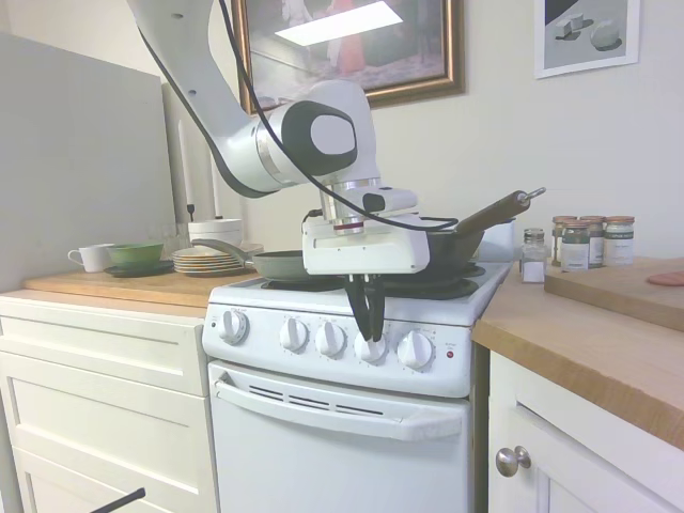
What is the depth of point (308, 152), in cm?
46.6
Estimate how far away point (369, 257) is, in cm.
56.3
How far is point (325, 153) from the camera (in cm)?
47.6
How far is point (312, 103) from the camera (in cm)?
48.0
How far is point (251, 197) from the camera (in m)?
0.574
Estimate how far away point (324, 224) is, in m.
0.606
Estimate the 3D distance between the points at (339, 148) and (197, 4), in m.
0.199
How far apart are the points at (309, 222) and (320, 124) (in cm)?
19.8
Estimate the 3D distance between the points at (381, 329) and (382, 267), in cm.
10.4
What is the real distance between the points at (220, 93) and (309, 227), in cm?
21.4
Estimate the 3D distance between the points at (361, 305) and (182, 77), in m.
0.362
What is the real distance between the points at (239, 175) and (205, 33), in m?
0.162
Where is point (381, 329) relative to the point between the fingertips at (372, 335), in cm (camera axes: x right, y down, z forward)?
1.2, -0.8, -0.3
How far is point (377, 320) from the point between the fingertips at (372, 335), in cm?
2.7
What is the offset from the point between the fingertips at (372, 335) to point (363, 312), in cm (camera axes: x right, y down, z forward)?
-1.3, -3.3, -0.8
